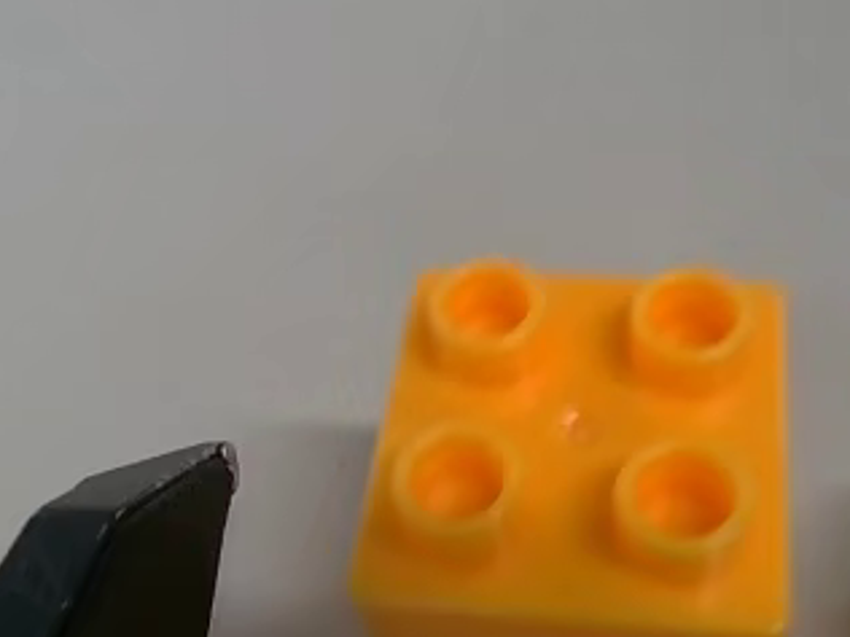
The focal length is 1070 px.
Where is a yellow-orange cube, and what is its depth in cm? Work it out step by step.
Pixel: (579, 530)
Edges: (369, 492), (789, 535)
Apparent size = sqrt((789 - 369)^2 + (535 - 492)^2) = 422 px
Physical size: about 3.0 cm
Depth = focal length * physical size / apparent size = 1070 * 3.0 / 422 = 7.6 cm
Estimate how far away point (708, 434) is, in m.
0.082
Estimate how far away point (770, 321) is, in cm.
8.7
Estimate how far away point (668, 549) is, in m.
0.074
